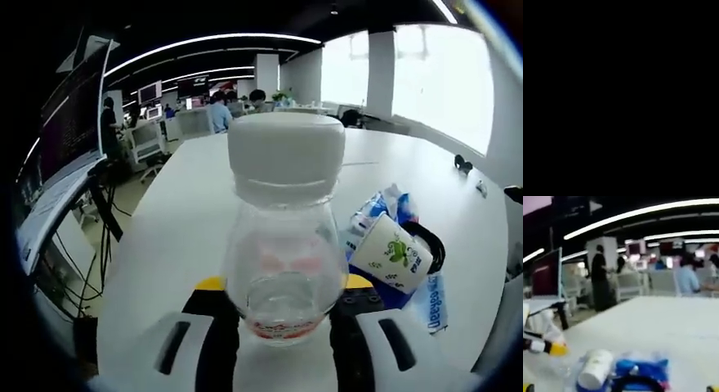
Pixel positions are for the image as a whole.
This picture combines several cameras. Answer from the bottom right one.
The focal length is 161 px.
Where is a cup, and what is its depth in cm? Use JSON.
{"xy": [596, 368], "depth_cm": 31.2}
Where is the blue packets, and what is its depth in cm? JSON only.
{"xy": [646, 363], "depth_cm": 35.3}
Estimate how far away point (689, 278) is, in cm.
205.6
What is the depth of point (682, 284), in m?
2.06
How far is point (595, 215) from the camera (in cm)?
391.3
